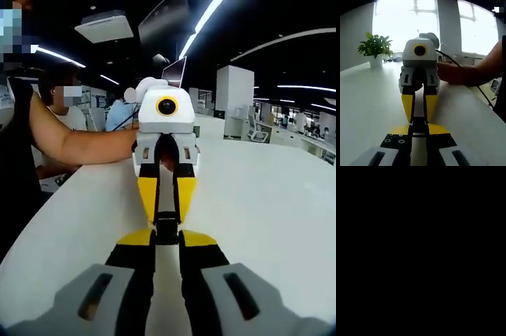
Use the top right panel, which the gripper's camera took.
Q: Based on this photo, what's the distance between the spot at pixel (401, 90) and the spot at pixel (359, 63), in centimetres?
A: 252.6 centimetres or so.
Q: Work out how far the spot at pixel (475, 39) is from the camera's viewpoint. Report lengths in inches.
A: 86.6 inches or so.
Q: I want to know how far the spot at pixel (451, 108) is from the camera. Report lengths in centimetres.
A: Depth: 21.7 centimetres.
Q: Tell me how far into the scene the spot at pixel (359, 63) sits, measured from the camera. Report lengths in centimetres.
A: About 200.4 centimetres from the camera.
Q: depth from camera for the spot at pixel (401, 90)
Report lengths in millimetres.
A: The depth is 177 millimetres.
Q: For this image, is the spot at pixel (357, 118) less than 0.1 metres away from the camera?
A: no
